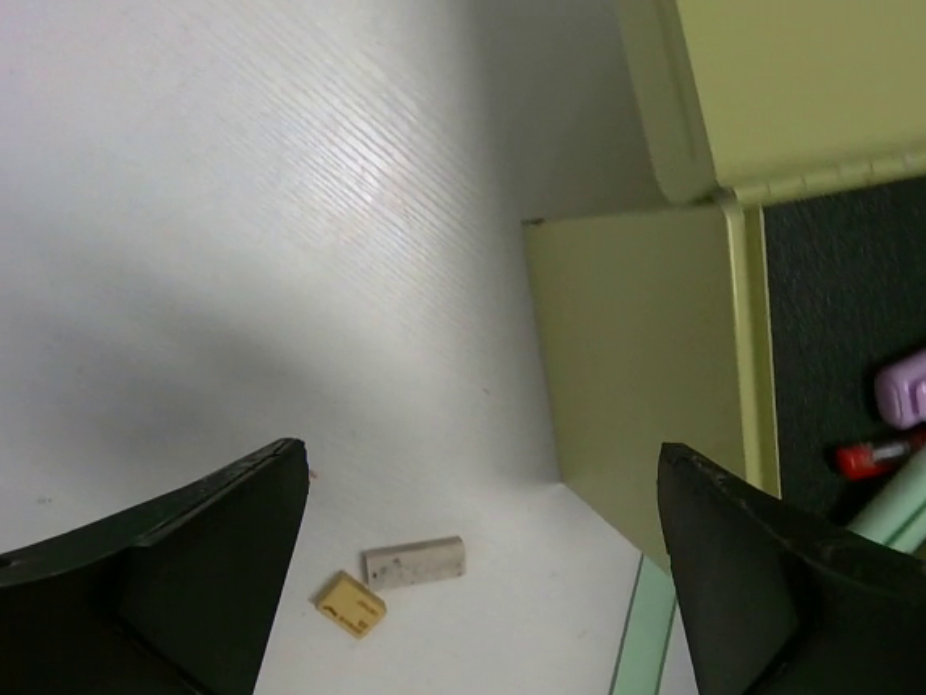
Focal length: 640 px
Suppose the image is a map with north at the top. Is the yellow tag at (349, 603) north of the lid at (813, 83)? No.
If the image were flipped left-to-right, on which side of the lid would the yellow tag at (349, 603) be, left or right? Right.
If the picture were rotated 90 degrees to the right, would the lid sit above or below the yellow tag at (349, 603)? Below.
If this were one lens of a stereo pair, which would show the larger disparity between left and right images: the yellow tag at (349, 603) or the lid? The lid.
Switching sharp focus from the lid to the yellow tag at (349, 603), should the focus distance move nearer or farther? Farther.
